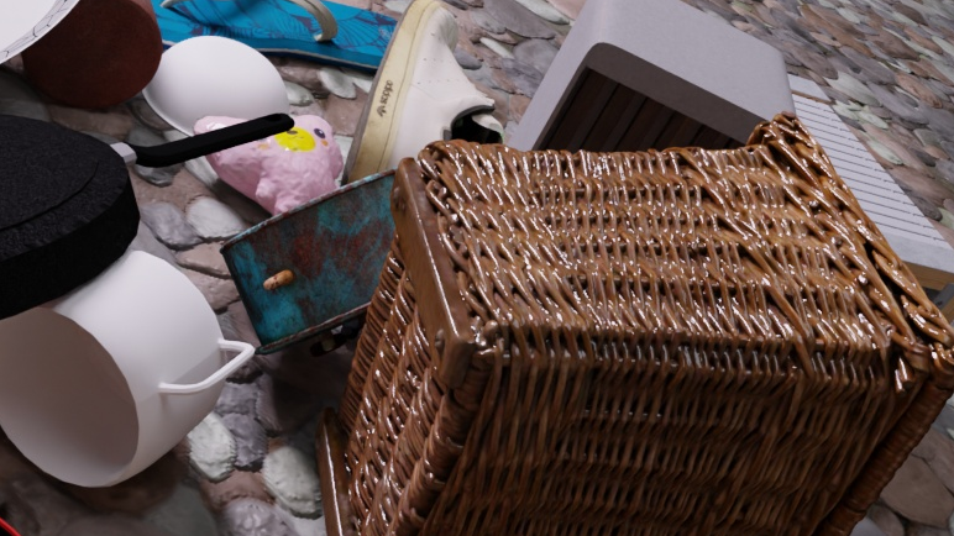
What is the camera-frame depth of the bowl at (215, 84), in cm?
79.5
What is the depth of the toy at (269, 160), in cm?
72.7
